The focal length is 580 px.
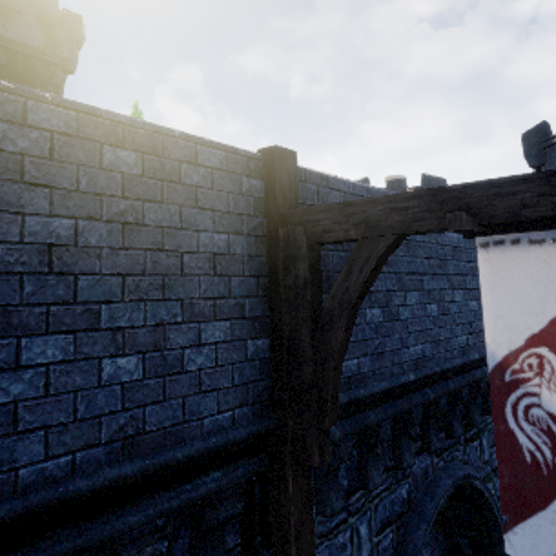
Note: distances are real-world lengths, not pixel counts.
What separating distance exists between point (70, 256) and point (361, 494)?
543 cm

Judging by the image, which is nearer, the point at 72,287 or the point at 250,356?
the point at 72,287

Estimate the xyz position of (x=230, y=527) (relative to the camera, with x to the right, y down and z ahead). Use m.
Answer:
(-0.43, 2.28, 5.77)

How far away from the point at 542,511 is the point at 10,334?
4.03 metres

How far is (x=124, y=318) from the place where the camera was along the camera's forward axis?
4243 mm

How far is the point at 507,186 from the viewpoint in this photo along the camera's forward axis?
4251 millimetres

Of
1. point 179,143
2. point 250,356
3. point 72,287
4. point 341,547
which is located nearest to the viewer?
point 72,287

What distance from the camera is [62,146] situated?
12.7ft

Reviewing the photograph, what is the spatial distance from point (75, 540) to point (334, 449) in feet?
11.2

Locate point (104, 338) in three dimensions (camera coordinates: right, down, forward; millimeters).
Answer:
(-1177, 385, 4106)

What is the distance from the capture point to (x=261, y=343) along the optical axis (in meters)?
5.47

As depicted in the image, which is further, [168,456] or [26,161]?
[168,456]

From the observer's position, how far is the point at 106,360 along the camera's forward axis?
4114 mm

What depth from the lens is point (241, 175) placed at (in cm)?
535

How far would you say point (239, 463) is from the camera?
5334 mm

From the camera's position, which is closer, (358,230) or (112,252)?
(112,252)

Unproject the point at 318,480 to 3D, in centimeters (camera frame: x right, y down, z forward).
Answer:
(47, 224, 693)

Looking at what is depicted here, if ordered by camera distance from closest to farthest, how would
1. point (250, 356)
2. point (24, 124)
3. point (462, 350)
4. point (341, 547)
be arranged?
1. point (24, 124)
2. point (250, 356)
3. point (341, 547)
4. point (462, 350)

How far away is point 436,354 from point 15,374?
260 inches

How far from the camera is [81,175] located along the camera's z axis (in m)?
3.98

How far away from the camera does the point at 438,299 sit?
29.9ft

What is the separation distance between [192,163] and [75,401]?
6.79ft

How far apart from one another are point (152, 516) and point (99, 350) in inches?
52.0
